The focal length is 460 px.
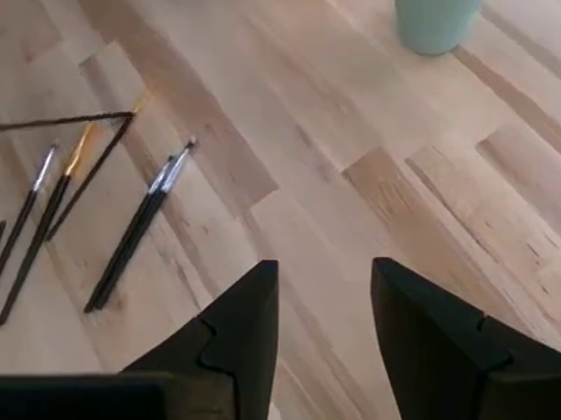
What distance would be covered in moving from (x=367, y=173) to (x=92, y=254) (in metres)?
0.228

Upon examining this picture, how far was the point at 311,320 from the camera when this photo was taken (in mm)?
318

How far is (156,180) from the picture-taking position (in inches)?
14.83

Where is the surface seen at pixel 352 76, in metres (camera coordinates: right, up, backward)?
(0.060, 0.112, -0.376)

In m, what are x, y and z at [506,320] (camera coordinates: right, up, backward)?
(0.147, -0.072, -0.294)

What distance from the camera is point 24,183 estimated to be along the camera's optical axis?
40.3 cm

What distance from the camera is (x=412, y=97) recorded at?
360mm

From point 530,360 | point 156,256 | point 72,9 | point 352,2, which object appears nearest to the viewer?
point 530,360

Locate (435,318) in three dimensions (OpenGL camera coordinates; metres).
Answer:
(0.025, -0.017, -0.073)

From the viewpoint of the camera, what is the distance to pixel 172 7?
439 mm

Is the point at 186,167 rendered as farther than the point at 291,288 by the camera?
Yes

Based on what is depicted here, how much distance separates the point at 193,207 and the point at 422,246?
177mm

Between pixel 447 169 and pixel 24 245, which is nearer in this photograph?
pixel 447 169

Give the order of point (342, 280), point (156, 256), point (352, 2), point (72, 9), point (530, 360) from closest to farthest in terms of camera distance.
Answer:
1. point (530, 360)
2. point (342, 280)
3. point (156, 256)
4. point (352, 2)
5. point (72, 9)

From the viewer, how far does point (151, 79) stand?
0.416m

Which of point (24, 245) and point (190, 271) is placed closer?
point (190, 271)

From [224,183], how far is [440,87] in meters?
0.189

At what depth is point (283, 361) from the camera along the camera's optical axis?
313 millimetres

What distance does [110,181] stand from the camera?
0.387 metres

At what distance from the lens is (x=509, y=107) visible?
1.119 ft

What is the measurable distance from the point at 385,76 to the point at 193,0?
20.8 centimetres
